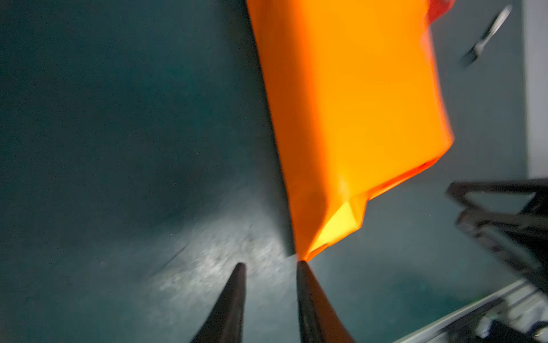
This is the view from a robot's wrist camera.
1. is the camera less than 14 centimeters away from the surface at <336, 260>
no
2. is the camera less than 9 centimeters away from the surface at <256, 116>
no
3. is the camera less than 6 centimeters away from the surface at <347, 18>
no
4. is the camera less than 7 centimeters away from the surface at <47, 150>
no
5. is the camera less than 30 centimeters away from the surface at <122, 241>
yes
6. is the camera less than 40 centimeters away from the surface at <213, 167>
yes
